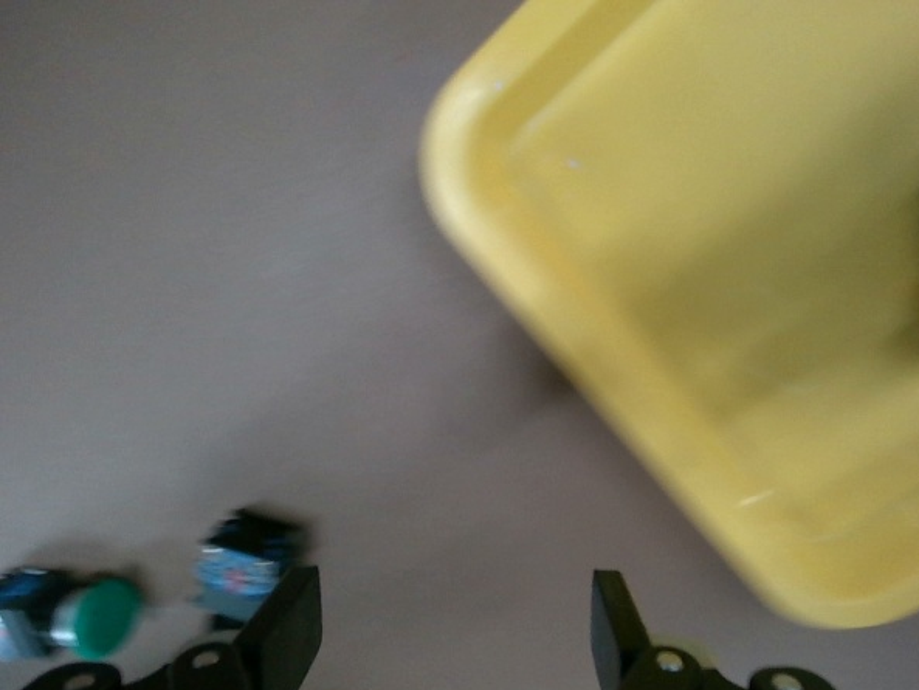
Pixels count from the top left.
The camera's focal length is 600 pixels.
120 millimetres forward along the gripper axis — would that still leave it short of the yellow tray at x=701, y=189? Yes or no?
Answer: No
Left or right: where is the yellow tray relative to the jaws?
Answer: Right
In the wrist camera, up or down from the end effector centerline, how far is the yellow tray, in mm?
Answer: Up by 120 millimetres
